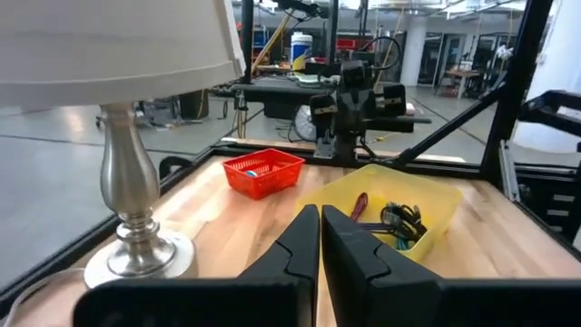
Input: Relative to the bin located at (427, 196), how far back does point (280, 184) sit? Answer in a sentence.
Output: The extra depth of point (280, 184) over the bin located at (427, 196) is 8.9 cm.
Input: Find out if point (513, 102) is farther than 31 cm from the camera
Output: yes
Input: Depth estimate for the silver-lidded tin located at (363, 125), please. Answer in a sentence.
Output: I don't see a silver-lidded tin.
